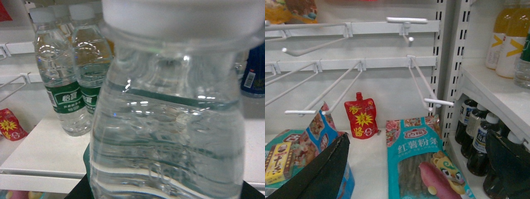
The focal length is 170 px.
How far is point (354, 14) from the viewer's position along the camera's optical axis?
17.29 inches

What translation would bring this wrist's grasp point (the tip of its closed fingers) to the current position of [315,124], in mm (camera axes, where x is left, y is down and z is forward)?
(177, 18, 224)

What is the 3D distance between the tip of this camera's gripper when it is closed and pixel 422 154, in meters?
0.388

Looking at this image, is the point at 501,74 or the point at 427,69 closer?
the point at 501,74

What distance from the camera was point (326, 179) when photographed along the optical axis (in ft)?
0.243

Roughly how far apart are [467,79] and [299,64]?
49.2 centimetres

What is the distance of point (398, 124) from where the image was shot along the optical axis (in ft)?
2.030

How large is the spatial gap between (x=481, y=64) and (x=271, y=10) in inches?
22.91

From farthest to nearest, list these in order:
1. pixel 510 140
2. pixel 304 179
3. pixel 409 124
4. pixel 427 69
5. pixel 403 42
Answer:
pixel 409 124 → pixel 427 69 → pixel 403 42 → pixel 510 140 → pixel 304 179

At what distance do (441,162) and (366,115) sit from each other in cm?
28.2

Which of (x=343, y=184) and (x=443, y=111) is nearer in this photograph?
(x=343, y=184)

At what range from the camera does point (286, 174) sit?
0.387 meters

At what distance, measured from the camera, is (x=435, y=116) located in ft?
2.072

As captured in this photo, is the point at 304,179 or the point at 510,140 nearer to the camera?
the point at 304,179

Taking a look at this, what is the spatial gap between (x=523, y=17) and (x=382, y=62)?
0.357 m

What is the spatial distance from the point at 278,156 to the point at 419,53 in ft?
1.578

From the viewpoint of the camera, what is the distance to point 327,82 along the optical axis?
53.6 cm

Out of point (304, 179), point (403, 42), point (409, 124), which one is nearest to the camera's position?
point (304, 179)

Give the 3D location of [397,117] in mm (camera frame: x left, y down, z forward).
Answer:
(13, 53, 632)

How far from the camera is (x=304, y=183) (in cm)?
6.3

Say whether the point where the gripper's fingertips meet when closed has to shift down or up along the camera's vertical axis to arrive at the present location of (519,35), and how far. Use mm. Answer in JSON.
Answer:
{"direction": "up", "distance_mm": 179}

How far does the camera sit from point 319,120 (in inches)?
13.36

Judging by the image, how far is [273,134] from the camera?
2.074ft

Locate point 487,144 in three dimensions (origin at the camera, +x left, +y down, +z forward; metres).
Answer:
(-0.052, 0.025, 0.100)

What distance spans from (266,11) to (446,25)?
1.513ft

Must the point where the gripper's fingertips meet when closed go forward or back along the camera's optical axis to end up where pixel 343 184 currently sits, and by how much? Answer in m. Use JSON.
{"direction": "forward", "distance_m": 0.284}

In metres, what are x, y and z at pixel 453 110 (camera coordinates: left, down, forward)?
(-0.202, 0.025, 0.635)
